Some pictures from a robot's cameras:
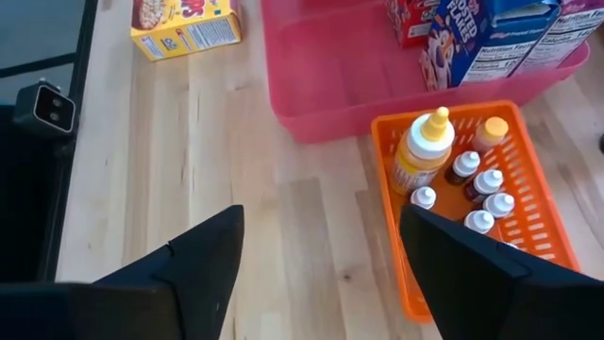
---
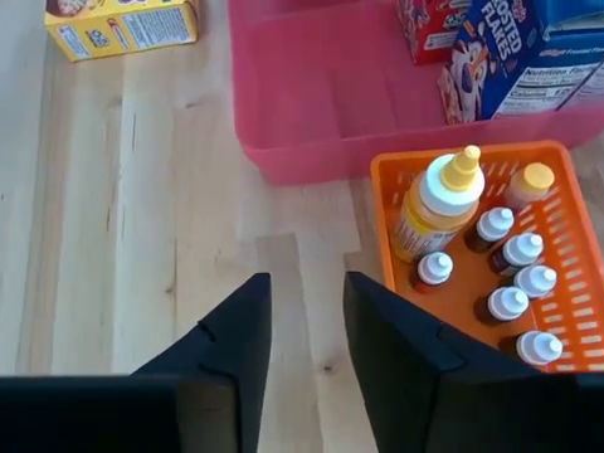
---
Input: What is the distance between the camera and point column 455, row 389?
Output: About 5.6 centimetres
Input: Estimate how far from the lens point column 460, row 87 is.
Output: About 28.4 centimetres
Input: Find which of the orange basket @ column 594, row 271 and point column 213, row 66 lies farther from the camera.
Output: Point column 213, row 66
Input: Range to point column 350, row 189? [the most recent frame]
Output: About 30.3 centimetres
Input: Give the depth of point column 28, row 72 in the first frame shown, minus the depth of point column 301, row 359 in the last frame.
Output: 131.9 centimetres
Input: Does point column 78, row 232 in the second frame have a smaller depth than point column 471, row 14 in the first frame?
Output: No
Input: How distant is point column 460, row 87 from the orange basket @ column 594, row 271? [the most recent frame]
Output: About 14.1 centimetres
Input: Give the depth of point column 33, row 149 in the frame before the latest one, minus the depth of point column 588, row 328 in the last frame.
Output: 13.1 centimetres
